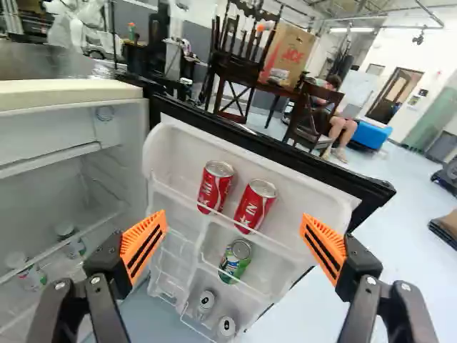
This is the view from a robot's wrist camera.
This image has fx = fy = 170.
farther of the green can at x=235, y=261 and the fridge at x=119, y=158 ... fridge
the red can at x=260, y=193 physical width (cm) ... 5.1
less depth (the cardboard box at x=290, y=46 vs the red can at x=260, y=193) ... red can
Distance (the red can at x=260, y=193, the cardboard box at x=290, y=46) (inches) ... 96.5
